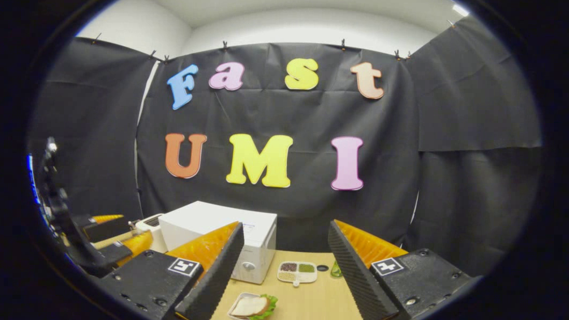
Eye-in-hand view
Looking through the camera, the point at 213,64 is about 93.5 centimetres away.
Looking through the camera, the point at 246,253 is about 42.8 centimetres away.
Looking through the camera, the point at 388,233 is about 80.2 centimetres away.
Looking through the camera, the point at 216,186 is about 93.5 centimetres away.
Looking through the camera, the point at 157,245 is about 45.0 centimetres away.
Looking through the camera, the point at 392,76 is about 78.2 centimetres away.
